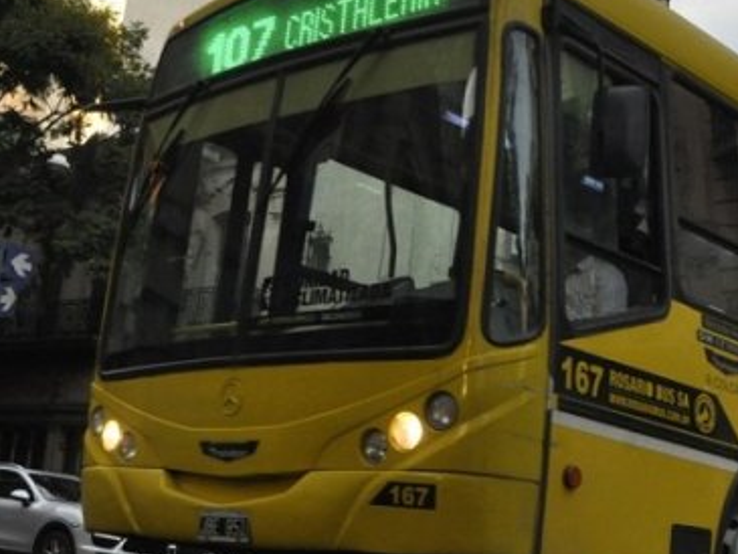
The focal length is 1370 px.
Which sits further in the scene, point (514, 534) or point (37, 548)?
point (37, 548)

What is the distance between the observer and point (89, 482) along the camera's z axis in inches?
276

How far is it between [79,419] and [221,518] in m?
26.3

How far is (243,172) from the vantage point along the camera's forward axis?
6.79 meters

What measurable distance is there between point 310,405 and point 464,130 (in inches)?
54.5

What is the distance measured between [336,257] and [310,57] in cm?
119

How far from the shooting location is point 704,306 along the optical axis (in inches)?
267

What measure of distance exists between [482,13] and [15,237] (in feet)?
78.2

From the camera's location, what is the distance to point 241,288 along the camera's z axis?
655 centimetres

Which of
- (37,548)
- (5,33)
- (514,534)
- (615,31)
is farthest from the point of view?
(5,33)

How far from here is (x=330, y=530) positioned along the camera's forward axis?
5.83 meters

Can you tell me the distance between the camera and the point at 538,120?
20.0ft

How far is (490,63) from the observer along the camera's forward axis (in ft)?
19.9

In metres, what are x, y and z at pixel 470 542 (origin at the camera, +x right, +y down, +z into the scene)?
(0.41, 1.07, 5.55)

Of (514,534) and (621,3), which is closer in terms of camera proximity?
(514,534)

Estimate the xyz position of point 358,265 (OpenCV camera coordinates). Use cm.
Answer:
(-5, -5, 615)

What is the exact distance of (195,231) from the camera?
22.8 ft

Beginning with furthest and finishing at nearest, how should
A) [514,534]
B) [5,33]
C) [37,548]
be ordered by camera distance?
[5,33], [37,548], [514,534]

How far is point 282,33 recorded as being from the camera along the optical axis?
7.10 metres

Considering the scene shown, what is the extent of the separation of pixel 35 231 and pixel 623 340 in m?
23.5

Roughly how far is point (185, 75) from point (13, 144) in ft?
74.0

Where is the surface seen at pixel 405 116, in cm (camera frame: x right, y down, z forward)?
(17, -73, 629)

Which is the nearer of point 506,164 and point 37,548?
point 506,164
